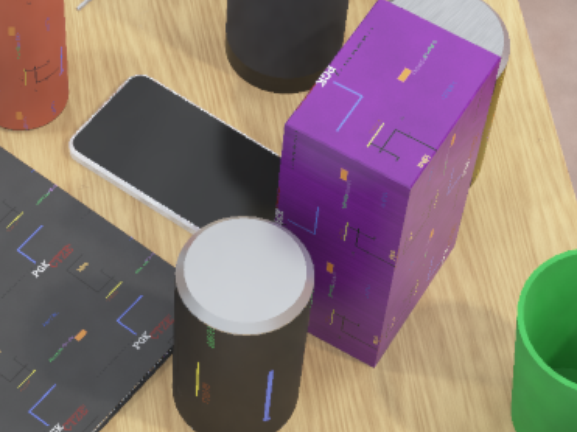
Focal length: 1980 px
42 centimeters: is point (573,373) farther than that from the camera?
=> Yes
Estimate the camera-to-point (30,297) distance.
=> About 104.8 centimeters
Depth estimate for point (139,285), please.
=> About 105.7 centimeters
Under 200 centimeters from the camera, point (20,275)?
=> Yes
